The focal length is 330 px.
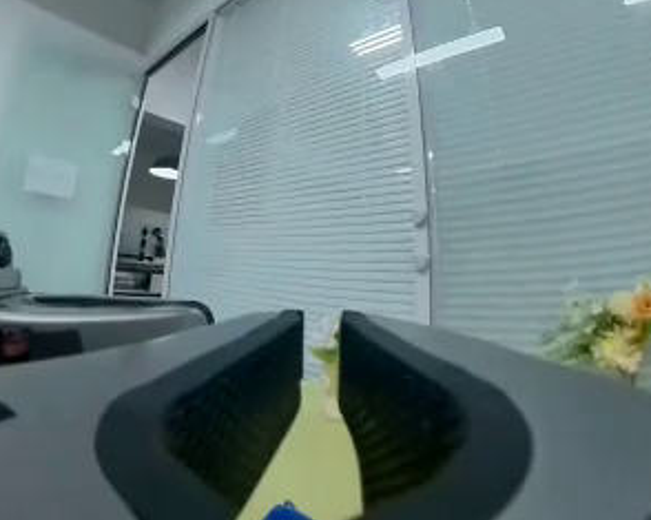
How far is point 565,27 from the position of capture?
0.485 m

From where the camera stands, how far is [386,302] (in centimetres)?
76.3

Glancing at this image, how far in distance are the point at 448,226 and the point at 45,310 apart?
2.225 ft

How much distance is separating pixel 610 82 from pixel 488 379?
705 mm

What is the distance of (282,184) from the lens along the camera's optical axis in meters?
0.983

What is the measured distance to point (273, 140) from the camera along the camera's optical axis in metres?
1.020

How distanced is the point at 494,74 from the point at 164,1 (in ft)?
8.337

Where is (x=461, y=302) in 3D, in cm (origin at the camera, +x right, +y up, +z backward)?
(26.8, -9.2, -66.7)

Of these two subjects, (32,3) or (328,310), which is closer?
(328,310)

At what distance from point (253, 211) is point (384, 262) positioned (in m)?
0.487

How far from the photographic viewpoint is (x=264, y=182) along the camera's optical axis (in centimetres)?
103.2

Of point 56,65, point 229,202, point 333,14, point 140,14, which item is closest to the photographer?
point 333,14

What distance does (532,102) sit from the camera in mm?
554

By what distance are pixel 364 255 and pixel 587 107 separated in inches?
22.35

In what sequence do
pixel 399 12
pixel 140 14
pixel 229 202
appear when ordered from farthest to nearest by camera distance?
pixel 140 14 > pixel 229 202 > pixel 399 12

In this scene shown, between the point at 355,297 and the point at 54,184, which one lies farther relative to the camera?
the point at 54,184

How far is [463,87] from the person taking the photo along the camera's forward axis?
0.641 metres

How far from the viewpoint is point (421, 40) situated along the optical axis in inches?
27.34

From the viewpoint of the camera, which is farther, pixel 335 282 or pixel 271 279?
pixel 271 279

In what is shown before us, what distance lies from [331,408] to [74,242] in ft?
6.216

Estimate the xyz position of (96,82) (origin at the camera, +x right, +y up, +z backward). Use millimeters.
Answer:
(-1521, 1049, -1704)

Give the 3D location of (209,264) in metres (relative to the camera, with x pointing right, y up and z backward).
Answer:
(-0.411, -0.028, -1.188)

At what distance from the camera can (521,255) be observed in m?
0.592
